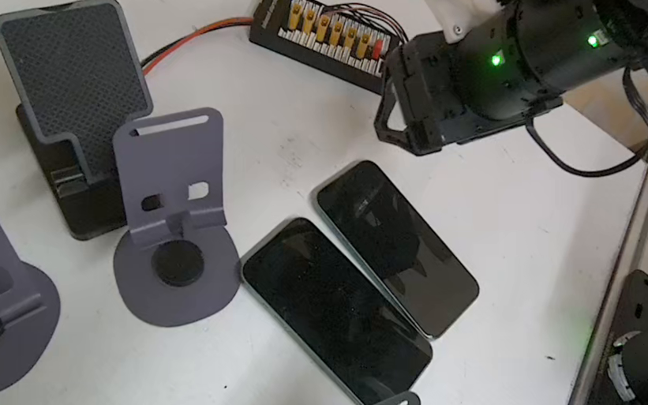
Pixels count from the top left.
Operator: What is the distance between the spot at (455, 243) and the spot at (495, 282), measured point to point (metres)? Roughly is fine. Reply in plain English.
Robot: Estimated: 0.05 metres.
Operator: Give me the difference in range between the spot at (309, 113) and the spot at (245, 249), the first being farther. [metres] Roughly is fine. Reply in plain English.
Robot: Something like 0.08 metres.
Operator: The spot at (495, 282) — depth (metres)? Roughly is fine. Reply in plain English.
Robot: 0.44 metres or so.
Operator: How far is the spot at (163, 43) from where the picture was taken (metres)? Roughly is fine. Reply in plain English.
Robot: It's roughly 0.48 metres from the lens.
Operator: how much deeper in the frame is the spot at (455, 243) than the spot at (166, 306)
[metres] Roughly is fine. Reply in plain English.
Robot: Around 0.08 metres, I think.
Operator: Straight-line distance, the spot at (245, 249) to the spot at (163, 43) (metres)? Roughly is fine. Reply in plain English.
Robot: Close to 0.20 metres.
